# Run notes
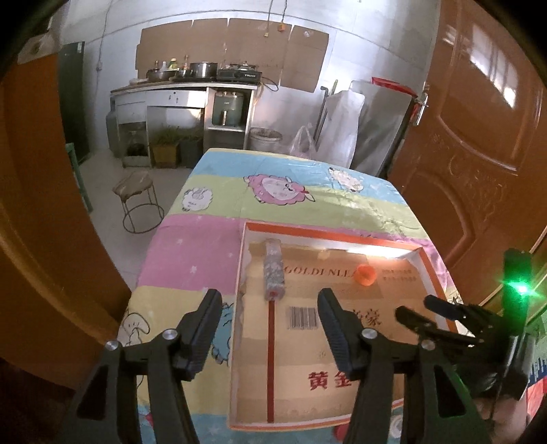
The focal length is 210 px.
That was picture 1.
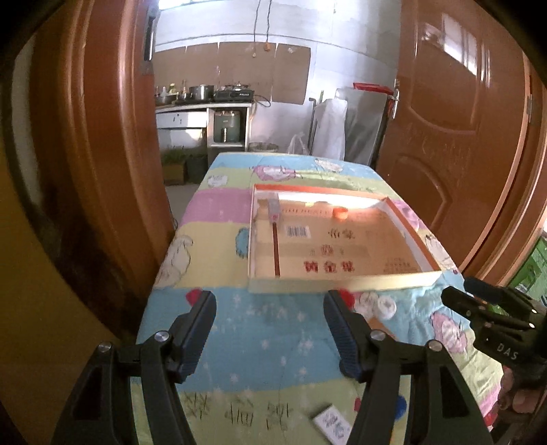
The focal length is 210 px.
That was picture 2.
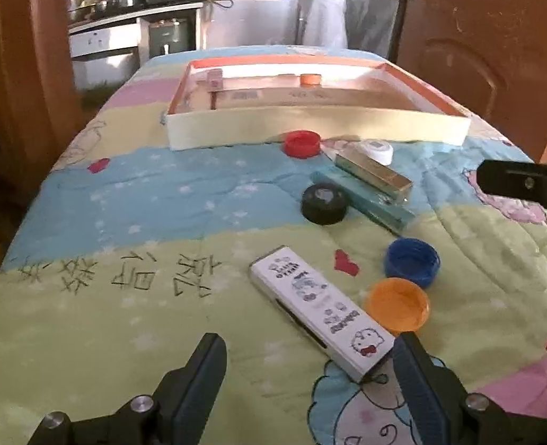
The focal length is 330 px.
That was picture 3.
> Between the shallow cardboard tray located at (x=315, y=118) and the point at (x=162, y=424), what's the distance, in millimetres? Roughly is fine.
I'd say 255 millimetres.
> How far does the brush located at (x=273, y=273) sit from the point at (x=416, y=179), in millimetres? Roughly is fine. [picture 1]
Roughly 912 millimetres.
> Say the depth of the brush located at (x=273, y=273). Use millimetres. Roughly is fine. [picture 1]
220 millimetres from the camera.
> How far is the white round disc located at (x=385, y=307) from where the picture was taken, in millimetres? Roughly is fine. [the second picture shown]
Maybe 224 millimetres.
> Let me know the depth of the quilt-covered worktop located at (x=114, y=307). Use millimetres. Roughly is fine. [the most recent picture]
Close to 147 millimetres.
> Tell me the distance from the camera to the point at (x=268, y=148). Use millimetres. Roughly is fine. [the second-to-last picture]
I'd say 1861 millimetres.
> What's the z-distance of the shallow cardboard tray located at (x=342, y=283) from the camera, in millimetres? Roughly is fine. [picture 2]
I'd estimate 239 millimetres.
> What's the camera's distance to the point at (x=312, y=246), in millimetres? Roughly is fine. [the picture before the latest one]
The depth is 309 millimetres.
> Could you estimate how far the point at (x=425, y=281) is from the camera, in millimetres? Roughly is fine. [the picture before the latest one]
Close to 256 millimetres.
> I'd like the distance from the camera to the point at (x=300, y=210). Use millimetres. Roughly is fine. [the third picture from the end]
Its depth is about 355 millimetres.
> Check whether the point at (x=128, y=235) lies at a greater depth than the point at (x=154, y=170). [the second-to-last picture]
No.
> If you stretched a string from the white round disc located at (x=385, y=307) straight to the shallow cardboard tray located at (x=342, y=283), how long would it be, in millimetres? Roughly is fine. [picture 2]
The distance is about 67 millimetres.
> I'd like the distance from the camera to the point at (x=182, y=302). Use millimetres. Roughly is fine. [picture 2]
Roughly 221 millimetres from the viewpoint.
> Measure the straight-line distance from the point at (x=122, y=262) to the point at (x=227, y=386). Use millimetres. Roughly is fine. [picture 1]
The distance is about 1066 millimetres.
